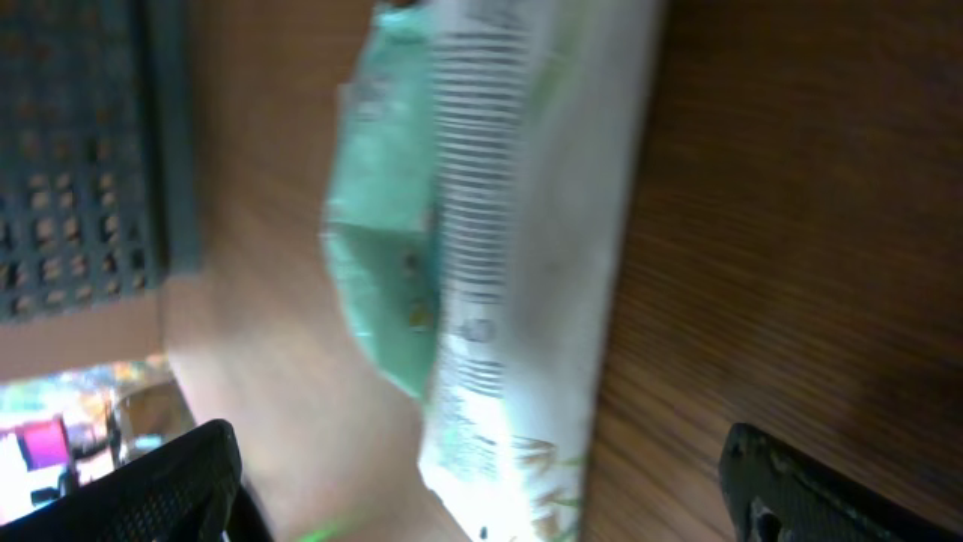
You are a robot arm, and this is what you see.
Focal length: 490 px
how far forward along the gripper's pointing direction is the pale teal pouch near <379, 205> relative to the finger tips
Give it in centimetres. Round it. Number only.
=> 7
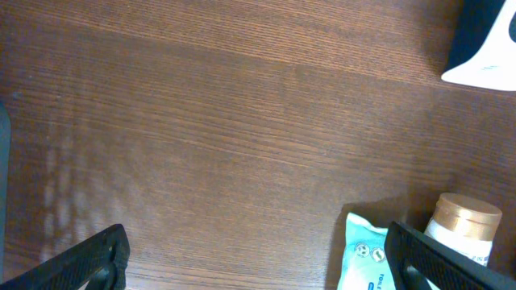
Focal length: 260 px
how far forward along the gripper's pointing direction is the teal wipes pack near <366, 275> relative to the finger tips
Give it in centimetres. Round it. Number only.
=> 11
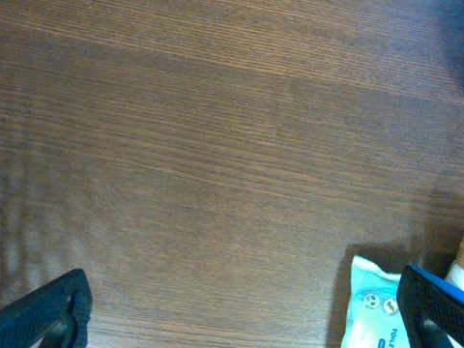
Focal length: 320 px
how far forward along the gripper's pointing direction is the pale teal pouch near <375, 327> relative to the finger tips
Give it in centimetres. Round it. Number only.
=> 11
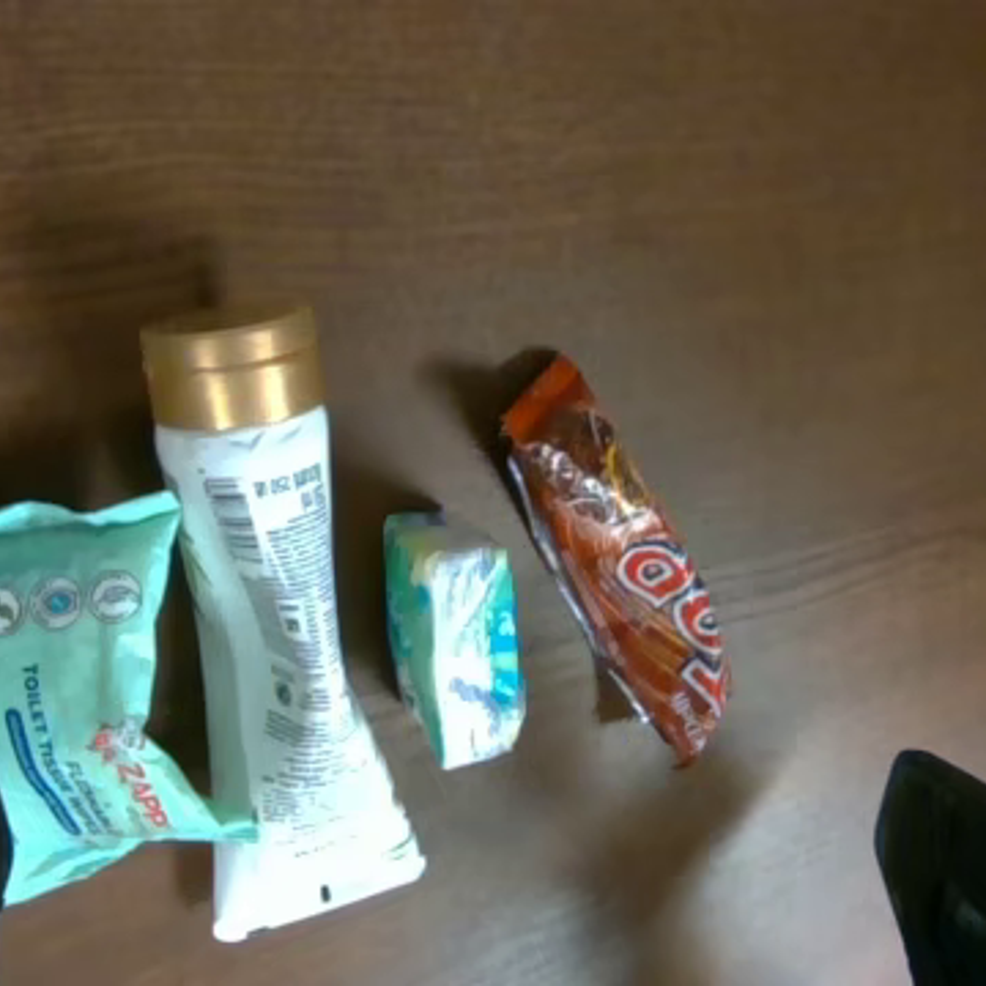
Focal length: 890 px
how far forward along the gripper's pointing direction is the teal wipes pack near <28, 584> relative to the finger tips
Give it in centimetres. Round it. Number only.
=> 13
